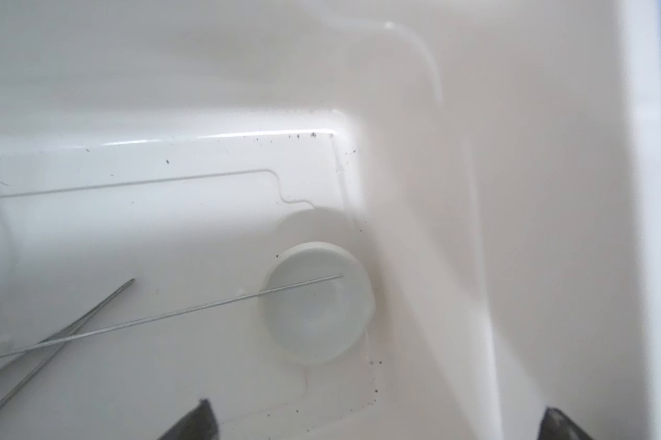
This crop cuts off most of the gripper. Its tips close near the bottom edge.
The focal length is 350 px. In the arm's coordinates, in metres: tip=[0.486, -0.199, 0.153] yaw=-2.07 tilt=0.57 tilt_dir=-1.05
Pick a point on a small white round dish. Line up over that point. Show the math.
Small white round dish: at (319, 316)
Where the gripper would land: (304, 320)
Gap right in the picture ≈ 0.009 m
Gap up in the picture ≈ 0.002 m
Picture right, in the arm's axes = (cos(yaw), sin(yaw)) = (cos(-2.07), sin(-2.07)) = (-0.479, -0.878)
Picture up, in the arm's axes = (-sin(yaw), cos(yaw)) = (0.878, -0.479)
Move = gap right × picture right + gap up × picture up = 0.009 × (-0.479, -0.878) + 0.002 × (0.878, -0.479) = (-0.003, -0.009) m
Target = tip + move = (0.486, -0.199) + (-0.003, -0.009) = (0.483, -0.208) m
Distance to move = √((-0.003)² + (-0.009)²) = 0.009 m
Already lined up (within 0.02 m)? 0.009 < 0.02, so yes
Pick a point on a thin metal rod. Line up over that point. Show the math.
Thin metal rod: at (200, 307)
Where the gripper would land: (304, 320)
Gap right in the picture ≈ -0.059 m
Gap up in the picture ≈ 0.011 m
Picture right, in the arm's axes = (cos(yaw), sin(yaw)) = (cos(-2.07), sin(-2.07)) = (-0.479, -0.878)
Picture up, in the arm's axes = (-sin(yaw), cos(yaw)) = (0.878, -0.479)
Move = gap right × picture right + gap up × picture up = -0.059 × (-0.479, -0.878) + 0.011 × (0.878, -0.479) = (0.038, 0.047) m
Target = tip + move = (0.486, -0.199) + (0.038, 0.047) = (0.524, -0.152) m
Distance to move = √(0.038² + 0.047²) = 0.060 m
Already lined up (within 0.02 m)? 0.060 ≥ 0.02, so no
